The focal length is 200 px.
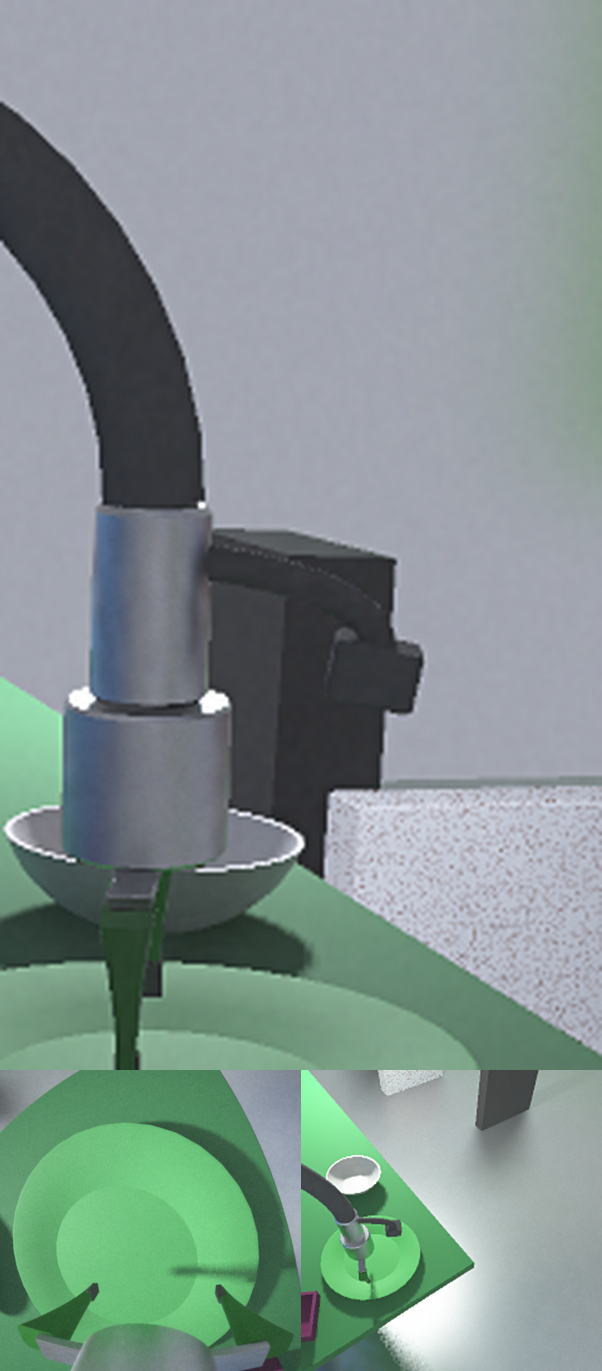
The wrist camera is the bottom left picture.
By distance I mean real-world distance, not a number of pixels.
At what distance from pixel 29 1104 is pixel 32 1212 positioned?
55.47 inches

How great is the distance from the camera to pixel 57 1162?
171mm

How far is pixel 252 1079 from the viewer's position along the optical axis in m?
0.845

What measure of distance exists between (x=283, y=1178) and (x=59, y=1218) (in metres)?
1.134

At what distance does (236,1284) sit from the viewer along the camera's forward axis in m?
0.167

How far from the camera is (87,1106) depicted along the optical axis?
0.175 metres

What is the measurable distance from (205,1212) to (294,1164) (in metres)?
1.114

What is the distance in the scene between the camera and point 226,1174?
149mm

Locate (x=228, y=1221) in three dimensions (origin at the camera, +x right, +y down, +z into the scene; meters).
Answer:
(0.067, 0.001, 0.160)

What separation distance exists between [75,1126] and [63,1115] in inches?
0.90

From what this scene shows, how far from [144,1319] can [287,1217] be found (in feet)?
3.598

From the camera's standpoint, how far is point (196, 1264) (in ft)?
0.592

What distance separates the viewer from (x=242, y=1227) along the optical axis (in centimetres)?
15.6

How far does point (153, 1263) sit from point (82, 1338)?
0.135m

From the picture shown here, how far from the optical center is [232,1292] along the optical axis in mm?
169

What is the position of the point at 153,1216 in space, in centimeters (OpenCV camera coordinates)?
(0.3, -0.4, 17.9)

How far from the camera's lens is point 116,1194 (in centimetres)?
18.1

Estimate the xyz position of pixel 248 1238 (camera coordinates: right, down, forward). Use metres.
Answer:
(0.085, 0.016, 0.156)
